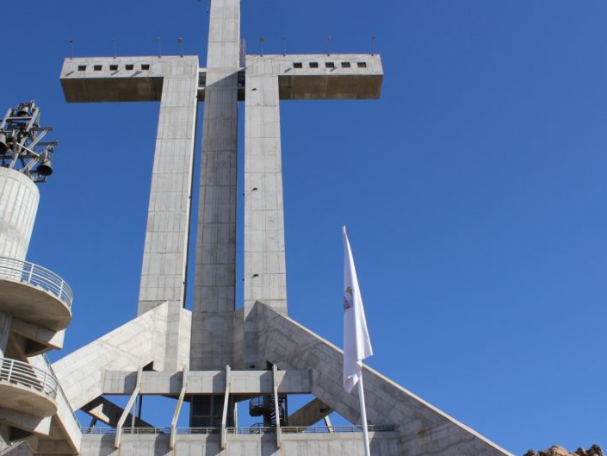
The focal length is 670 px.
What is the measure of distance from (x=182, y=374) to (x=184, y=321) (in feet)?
14.7

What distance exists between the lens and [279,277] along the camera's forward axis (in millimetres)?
34234

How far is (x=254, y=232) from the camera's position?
3550 cm

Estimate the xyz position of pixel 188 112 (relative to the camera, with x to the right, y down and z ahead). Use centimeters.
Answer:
(-674, -673, 3911)

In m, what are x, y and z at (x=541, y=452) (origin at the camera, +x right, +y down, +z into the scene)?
(14.77, 14.02, 42.91)

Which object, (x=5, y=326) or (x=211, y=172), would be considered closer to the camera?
(x=5, y=326)

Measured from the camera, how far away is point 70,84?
4089 cm

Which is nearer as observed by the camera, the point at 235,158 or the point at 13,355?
the point at 13,355

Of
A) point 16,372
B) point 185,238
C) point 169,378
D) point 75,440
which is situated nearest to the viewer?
point 16,372

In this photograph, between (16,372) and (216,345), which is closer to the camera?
(16,372)

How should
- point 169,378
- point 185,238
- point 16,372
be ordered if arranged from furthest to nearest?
point 185,238, point 169,378, point 16,372

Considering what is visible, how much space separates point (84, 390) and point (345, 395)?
10.7 meters

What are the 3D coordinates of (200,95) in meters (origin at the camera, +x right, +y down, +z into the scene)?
(-6.46, -8.27, 41.88)

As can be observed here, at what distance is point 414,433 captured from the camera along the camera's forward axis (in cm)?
2454

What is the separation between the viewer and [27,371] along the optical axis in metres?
16.9

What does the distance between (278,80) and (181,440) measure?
23.8m

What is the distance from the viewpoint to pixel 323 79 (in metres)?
41.7

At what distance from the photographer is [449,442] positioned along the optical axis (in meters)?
23.4

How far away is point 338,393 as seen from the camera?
27.4 m

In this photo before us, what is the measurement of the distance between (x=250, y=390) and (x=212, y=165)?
14.8m

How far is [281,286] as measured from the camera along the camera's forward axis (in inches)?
1337

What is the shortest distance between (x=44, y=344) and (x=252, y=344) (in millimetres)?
14686

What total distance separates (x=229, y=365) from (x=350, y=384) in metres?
20.3
